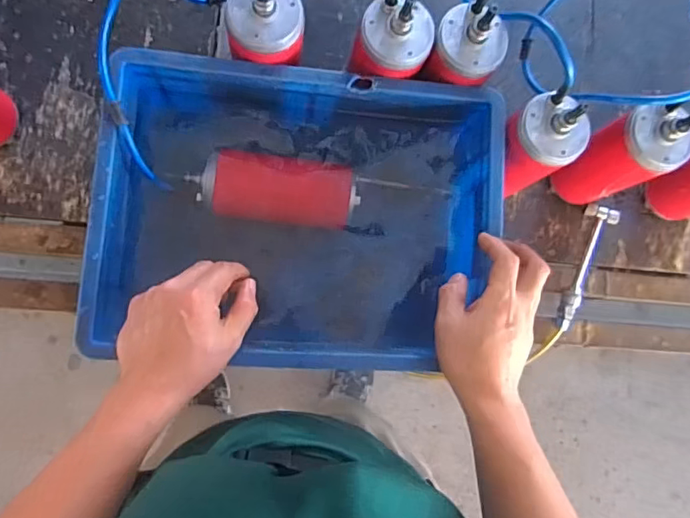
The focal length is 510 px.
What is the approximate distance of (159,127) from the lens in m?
0.557

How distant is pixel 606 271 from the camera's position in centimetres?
68.0

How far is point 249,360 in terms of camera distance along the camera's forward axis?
0.468 meters

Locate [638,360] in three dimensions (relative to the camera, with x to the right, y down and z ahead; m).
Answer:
(0.829, 0.285, 1.430)

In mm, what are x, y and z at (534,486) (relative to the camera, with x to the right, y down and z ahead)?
(151, 182, 404)

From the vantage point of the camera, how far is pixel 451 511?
0.440 meters

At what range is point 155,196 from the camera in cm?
56.4

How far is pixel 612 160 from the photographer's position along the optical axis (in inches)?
24.40

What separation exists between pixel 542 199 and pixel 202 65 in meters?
0.462

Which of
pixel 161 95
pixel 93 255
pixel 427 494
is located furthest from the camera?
pixel 161 95

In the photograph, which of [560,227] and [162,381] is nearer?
[162,381]

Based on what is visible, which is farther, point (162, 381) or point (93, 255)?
point (93, 255)

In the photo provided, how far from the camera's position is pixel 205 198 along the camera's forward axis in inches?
21.82

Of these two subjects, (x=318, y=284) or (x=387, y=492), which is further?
(x=318, y=284)

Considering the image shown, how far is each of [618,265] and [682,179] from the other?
0.139m

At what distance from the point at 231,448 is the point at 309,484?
13.2 cm

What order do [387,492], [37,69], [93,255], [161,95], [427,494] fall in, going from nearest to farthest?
[387,492], [427,494], [93,255], [161,95], [37,69]

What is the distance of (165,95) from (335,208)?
0.223m

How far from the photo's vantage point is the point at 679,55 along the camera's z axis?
0.710 m

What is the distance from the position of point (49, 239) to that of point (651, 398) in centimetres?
153.7

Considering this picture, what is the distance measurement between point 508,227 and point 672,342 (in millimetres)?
266

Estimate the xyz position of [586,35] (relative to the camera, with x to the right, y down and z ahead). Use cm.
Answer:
(34.0, -31.4, 71.4)

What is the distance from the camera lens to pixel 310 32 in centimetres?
66.0
